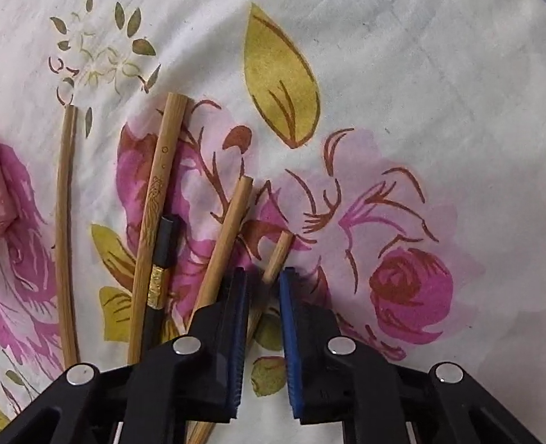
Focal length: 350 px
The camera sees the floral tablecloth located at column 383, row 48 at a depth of 10.1cm.
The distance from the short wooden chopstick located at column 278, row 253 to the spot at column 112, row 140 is 8.4cm.
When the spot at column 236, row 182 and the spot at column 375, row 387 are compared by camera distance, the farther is the spot at column 236, row 182.
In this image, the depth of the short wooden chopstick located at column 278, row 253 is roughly 12.4cm.
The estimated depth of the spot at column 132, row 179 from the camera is 13.4cm.
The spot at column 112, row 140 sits 13.3cm from the camera.
